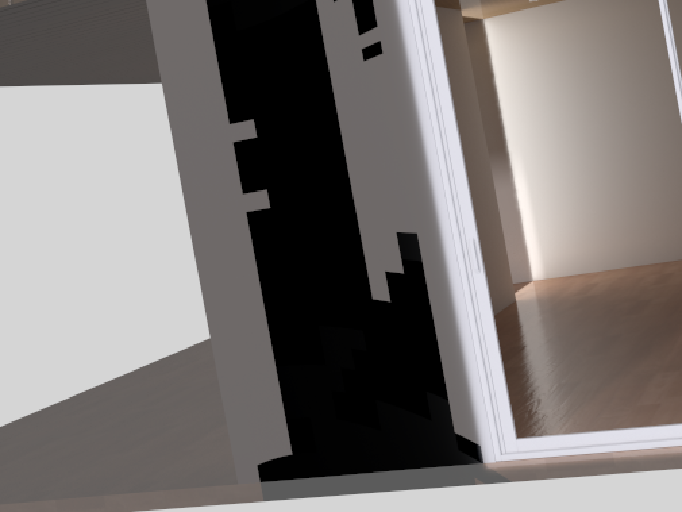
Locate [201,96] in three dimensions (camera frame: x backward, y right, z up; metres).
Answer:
(-6.07, -0.71, 0.81)

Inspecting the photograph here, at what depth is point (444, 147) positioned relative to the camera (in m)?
5.63

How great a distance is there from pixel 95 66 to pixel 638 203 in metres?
5.32

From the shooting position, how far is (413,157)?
18.6 ft

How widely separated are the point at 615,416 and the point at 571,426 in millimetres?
229

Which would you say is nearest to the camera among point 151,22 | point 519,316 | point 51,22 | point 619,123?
point 151,22

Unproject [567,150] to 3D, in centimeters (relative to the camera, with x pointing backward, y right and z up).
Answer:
(-1179, 226, 104)

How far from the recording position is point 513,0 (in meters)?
10.8

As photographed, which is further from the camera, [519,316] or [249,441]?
[519,316]

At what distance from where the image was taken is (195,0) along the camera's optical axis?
19.7 feet

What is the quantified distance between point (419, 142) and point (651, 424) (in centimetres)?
177

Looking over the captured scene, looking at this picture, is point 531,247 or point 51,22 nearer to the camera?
point 51,22

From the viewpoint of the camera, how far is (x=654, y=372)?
6946mm

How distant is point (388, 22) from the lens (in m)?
5.62

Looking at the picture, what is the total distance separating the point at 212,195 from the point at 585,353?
119 inches

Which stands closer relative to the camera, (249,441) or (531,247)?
(249,441)

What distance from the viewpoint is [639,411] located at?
20.1 feet

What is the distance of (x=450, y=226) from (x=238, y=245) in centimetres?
114

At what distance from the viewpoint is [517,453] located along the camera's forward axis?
5.70 metres

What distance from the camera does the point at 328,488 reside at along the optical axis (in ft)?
20.0

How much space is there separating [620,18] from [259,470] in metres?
6.91

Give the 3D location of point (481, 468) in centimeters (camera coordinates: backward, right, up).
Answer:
(-577, 67, -100)

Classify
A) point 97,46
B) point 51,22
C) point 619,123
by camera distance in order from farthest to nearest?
point 619,123 → point 97,46 → point 51,22
